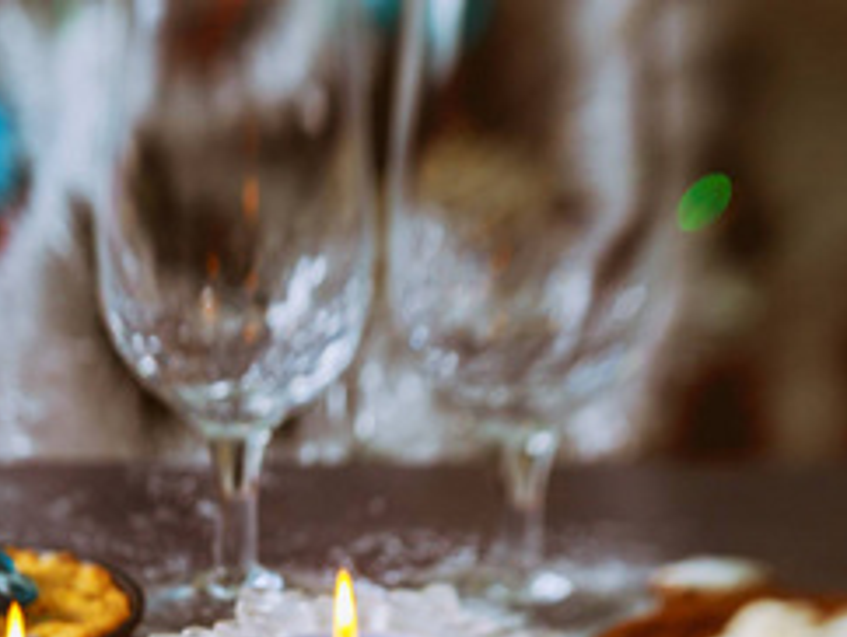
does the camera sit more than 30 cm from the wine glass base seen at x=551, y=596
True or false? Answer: True
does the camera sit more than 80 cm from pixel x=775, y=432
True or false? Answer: True
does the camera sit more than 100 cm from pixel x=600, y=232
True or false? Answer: False
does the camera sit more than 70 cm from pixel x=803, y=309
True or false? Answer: True
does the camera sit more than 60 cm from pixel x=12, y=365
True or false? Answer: True
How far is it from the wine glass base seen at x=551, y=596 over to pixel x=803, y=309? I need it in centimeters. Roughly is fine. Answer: 58
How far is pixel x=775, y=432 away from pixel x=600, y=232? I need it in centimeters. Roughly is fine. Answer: 57
